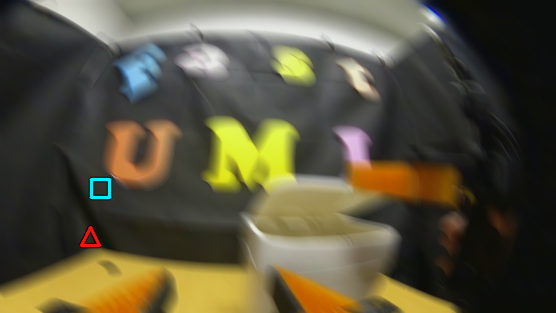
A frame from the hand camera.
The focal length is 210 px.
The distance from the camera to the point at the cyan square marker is 0.544 m.
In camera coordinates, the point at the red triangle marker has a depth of 0.477 m.
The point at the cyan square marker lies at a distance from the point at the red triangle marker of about 0.236 m.
